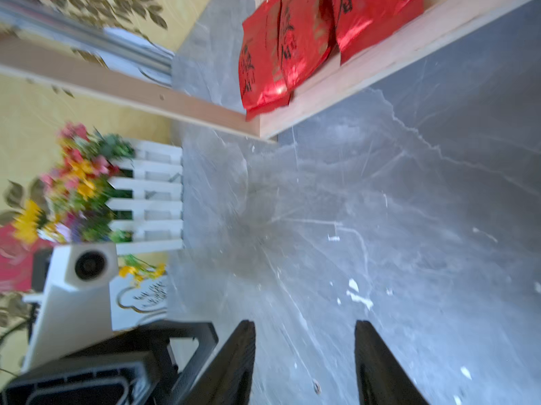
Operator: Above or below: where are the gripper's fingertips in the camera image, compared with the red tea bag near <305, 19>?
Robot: Below.
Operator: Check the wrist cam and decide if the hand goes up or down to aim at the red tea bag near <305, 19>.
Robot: up
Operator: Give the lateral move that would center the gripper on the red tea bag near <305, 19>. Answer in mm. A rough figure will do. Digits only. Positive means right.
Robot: 2
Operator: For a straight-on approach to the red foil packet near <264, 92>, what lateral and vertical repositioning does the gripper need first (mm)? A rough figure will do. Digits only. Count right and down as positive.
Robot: -36, -77
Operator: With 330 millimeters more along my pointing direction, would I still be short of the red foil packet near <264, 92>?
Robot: No.
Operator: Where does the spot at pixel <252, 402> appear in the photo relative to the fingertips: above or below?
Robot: Below.
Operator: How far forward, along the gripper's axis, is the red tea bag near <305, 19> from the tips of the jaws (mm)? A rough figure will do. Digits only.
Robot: 154
